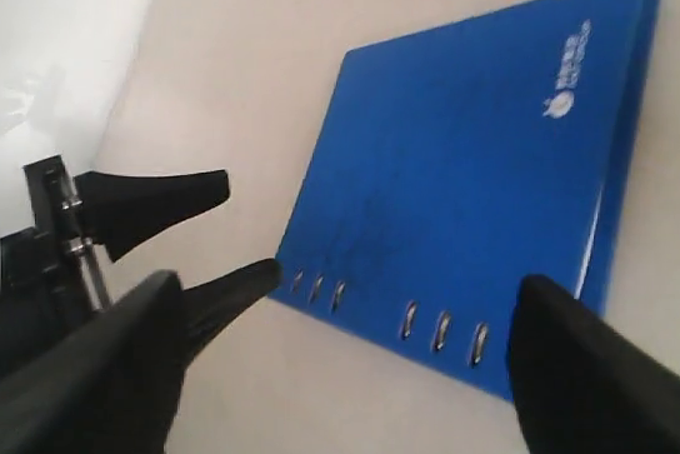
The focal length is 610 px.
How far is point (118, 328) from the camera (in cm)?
9.2
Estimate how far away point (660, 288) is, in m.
0.196
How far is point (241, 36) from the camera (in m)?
0.577
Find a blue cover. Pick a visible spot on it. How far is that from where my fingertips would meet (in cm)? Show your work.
Where the fingertips would meet: at (349, 315), depth ~ 12.0 cm
Blue cover: at (469, 166), depth ~ 26.1 cm
Ahead = object depth - fingertip depth = 26.1 - 12.0 = 14.1 cm
Right of the fingertips ~ 5.0 cm
Down from the fingertips ~ -2.5 cm
Total distance = sqrt(ahead**2 + right**2 + down**2) = sqrt(14.1**2 + 5.0**2 + (-2.5)**2) = 15.2 cm
